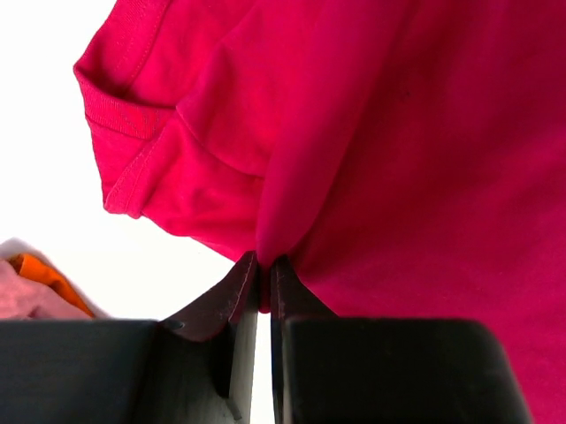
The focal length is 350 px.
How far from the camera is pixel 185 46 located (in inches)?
5.29

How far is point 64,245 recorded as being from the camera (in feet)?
0.713

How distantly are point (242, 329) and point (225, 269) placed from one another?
4.56 inches

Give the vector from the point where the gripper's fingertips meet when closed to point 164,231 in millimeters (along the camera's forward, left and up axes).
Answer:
(39, 57, 9)

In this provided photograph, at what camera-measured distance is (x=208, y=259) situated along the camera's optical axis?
0.188 m

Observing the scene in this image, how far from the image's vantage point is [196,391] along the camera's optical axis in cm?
4.6

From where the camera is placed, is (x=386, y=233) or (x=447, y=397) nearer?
(x=447, y=397)

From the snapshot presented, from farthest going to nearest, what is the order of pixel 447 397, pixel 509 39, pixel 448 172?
1. pixel 448 172
2. pixel 509 39
3. pixel 447 397

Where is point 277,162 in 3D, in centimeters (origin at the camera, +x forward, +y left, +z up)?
(12.8, 0.1, 2.0)

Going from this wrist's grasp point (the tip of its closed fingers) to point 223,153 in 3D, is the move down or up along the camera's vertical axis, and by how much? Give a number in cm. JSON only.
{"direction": "up", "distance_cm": 4.3}

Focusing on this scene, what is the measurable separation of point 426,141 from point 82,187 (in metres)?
0.178

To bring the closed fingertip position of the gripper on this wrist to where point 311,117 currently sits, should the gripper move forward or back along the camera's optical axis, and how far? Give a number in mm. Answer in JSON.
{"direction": "back", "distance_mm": 28}

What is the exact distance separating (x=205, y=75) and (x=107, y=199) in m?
0.081

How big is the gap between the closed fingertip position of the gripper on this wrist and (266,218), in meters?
0.022

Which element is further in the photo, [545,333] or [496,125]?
[545,333]

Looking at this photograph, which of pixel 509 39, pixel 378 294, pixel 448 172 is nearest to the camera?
pixel 509 39

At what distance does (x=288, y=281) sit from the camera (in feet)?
0.341

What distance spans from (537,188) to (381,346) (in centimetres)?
13.2

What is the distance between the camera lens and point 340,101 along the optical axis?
120 mm

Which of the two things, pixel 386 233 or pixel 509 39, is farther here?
pixel 386 233

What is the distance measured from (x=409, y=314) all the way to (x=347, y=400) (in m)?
0.147

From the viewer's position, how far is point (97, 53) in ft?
0.462

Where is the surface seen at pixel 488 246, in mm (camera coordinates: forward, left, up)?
(142, -87, -12)

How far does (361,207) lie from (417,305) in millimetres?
57

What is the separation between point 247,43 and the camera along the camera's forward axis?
5.05 inches

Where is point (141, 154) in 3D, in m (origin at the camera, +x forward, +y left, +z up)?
(0.152, 0.061, 0.028)

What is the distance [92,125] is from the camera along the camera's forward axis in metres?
0.154
